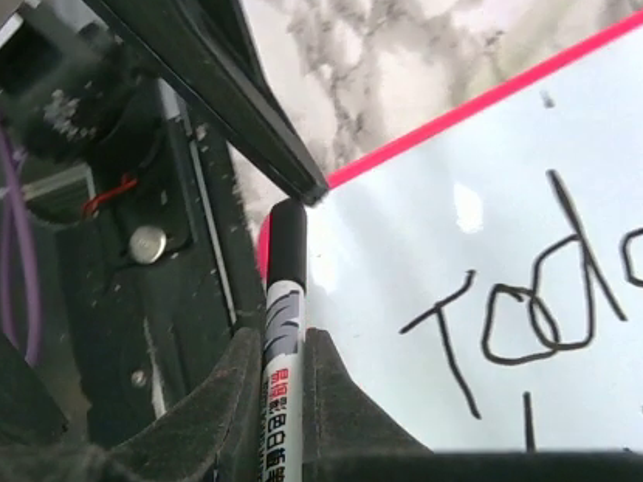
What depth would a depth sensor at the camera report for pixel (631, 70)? 0.264 meters or so.
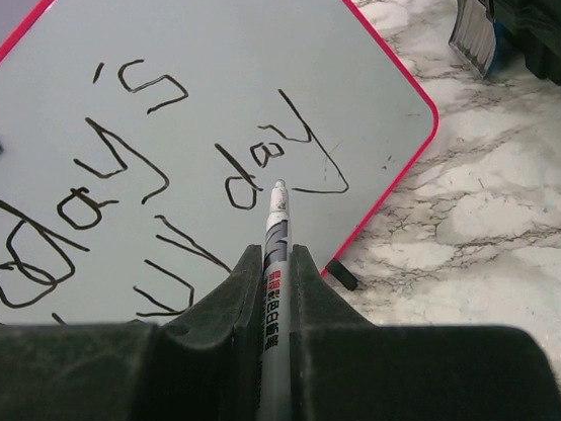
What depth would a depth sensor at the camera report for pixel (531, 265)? 0.313 meters or so.
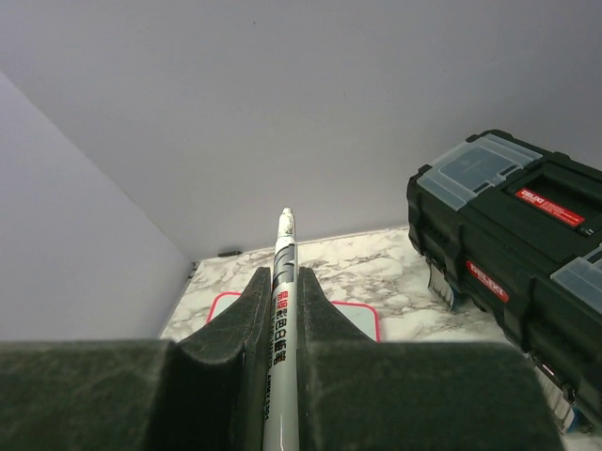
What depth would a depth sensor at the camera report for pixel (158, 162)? 0.874 meters or so.
